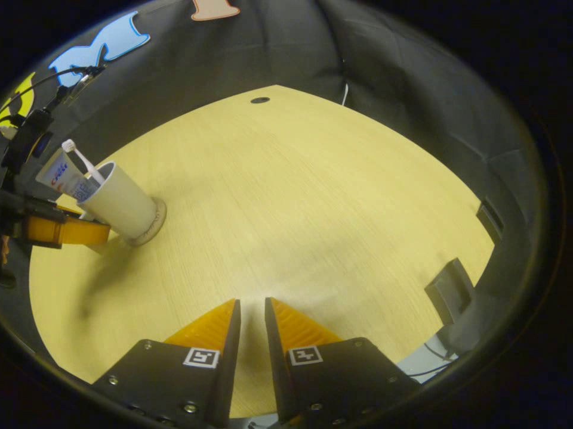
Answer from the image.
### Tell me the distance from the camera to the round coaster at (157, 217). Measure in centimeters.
23.1 centimeters

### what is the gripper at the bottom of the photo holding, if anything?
the gripper at the bottom isn't holding anything.

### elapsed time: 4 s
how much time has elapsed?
4 seconds

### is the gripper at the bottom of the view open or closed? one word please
open

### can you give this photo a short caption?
toothbrush and toothpaste in a cup on a table

